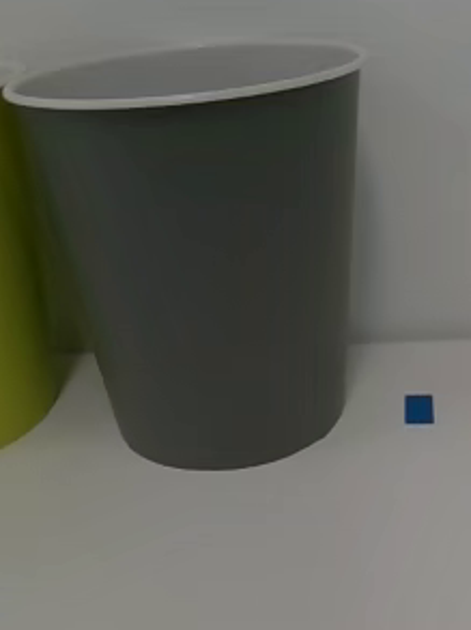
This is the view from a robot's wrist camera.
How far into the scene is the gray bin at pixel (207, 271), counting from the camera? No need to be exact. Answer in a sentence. That's 46 centimetres.
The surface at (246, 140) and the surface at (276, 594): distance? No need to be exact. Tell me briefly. Approximately 23 centimetres.
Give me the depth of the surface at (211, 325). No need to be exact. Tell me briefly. Somewhere near 48 centimetres.
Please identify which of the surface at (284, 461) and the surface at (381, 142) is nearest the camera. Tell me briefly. Going with the surface at (284, 461).
